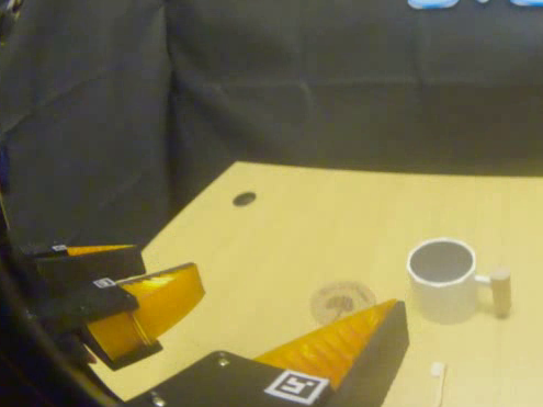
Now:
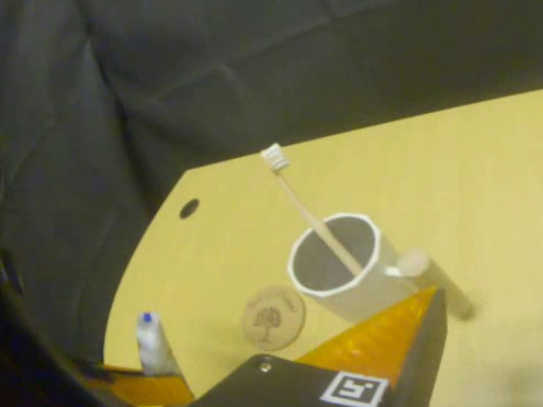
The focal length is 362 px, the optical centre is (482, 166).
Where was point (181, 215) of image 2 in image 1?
[235, 202]
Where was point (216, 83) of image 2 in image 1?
[289, 97]
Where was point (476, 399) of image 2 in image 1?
[498, 370]
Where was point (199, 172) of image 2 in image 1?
[253, 168]
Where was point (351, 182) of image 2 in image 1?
[410, 216]
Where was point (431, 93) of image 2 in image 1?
[476, 159]
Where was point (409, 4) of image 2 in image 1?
[482, 88]
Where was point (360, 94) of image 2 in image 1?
[418, 145]
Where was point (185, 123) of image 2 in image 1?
[242, 120]
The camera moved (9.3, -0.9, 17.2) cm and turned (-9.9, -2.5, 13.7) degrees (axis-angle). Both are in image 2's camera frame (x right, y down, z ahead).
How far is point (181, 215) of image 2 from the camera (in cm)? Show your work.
Same point in image 1: (235, 202)
Lens distortion: too large to triangulate
Depth by eye ≈ 49.7 cm
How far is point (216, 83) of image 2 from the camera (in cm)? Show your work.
Same point in image 1: (289, 97)
Lens distortion: too large to triangulate
Depth by eye ≈ 63.6 cm
